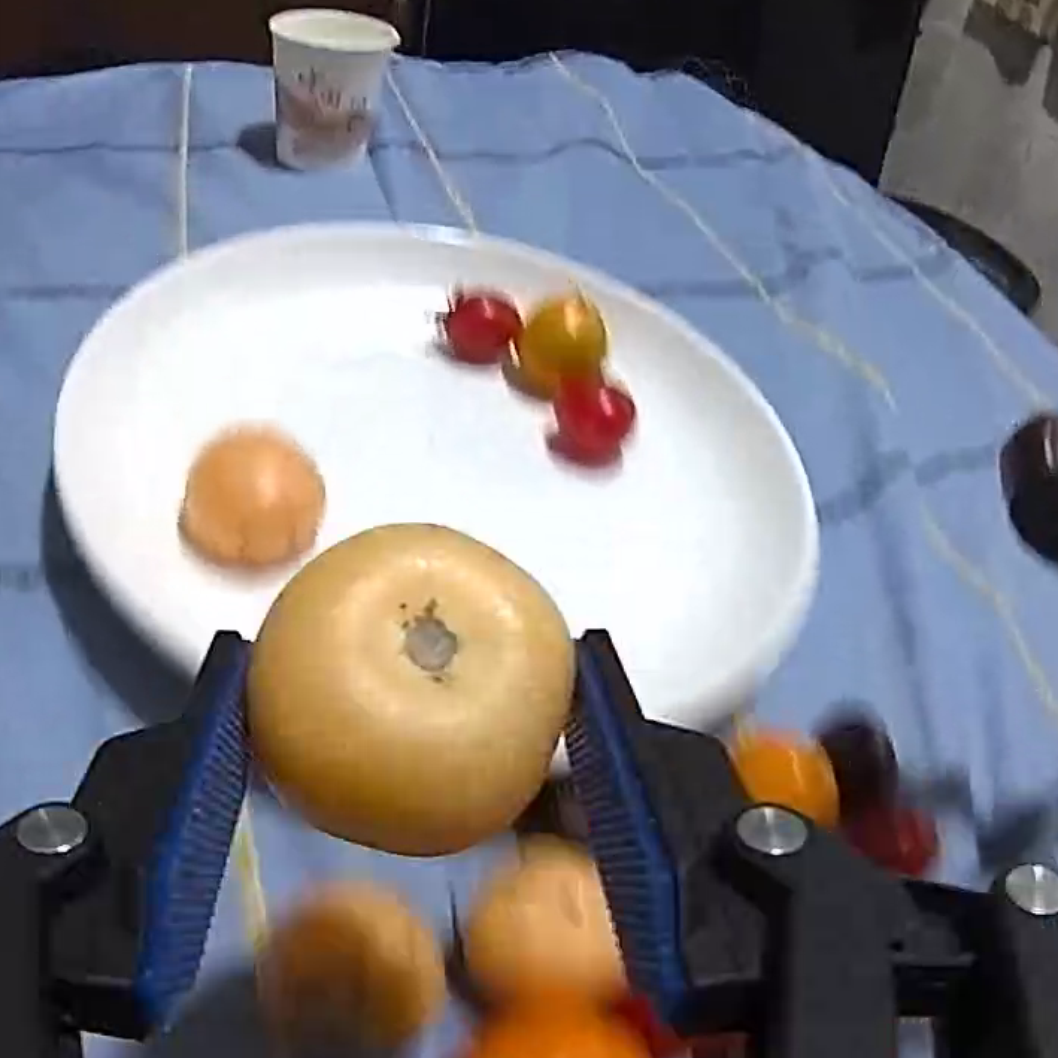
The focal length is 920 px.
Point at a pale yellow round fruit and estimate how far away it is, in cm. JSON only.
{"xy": [408, 676], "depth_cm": 10.3}
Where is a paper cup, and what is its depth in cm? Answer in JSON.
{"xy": [326, 57], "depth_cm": 46.5}
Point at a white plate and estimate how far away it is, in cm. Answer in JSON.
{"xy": [690, 549], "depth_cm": 30.7}
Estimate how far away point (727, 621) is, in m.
0.270
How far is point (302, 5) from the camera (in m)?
1.249
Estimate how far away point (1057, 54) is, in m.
1.244
